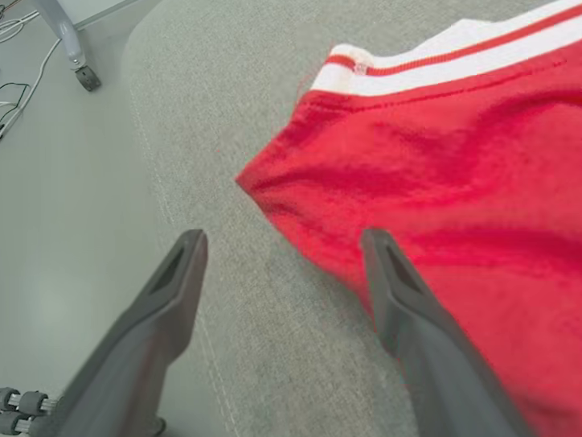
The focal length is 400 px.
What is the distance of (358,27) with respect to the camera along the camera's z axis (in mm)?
266

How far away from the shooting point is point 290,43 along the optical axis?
0.28m

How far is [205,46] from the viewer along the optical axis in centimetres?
32.1

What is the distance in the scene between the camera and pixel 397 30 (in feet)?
0.82

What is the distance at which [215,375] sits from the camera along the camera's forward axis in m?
0.20

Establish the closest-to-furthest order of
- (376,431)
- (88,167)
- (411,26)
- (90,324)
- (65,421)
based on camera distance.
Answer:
(65,421) < (376,431) < (411,26) < (90,324) < (88,167)

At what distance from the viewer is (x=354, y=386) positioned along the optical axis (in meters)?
0.16

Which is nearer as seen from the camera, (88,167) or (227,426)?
(227,426)

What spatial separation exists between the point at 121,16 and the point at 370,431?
1.18 meters

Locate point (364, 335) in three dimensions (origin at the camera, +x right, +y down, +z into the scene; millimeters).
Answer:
(31, 49, 170)

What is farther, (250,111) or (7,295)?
(7,295)

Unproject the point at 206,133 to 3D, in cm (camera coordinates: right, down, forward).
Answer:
(-5.7, -5.7, 26.6)

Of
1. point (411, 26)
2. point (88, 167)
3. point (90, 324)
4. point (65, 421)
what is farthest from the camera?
point (88, 167)

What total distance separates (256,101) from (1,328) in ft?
1.98

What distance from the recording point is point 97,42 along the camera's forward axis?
3.343 ft

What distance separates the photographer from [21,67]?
1.05 m

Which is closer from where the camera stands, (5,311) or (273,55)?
(273,55)

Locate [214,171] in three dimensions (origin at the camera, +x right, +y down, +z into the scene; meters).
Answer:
(-0.048, -0.030, 0.247)

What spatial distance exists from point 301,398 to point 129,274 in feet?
1.64

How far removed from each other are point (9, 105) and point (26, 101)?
51 mm

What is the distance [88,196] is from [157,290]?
0.72 m

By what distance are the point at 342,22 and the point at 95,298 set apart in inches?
20.68

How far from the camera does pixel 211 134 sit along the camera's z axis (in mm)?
264
